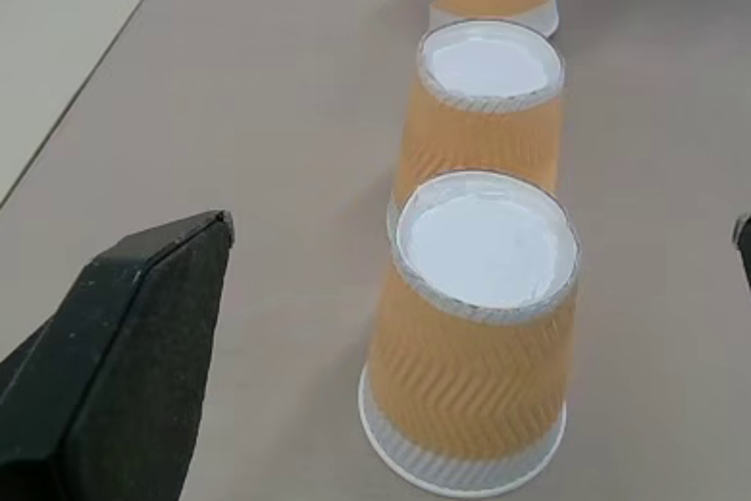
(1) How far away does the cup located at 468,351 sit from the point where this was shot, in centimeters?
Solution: 19.4 centimeters or so.
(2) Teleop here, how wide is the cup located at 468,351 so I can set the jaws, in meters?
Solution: About 0.054 meters, judging by the image.
